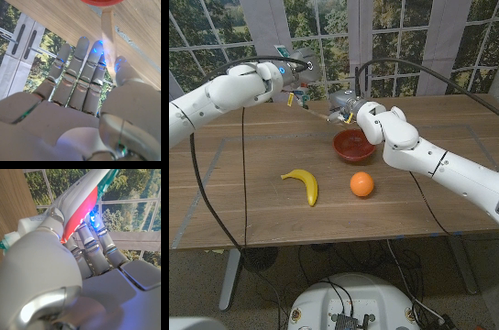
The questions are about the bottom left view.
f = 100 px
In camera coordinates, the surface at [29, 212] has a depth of 43.5 centimetres.
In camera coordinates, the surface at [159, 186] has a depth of 30.2 centimetres.
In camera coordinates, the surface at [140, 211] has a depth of 35.9 centimetres.
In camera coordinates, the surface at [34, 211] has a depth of 46.0 centimetres.
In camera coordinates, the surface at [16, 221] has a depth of 37.7 centimetres.
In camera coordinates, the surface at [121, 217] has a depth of 39.1 centimetres.
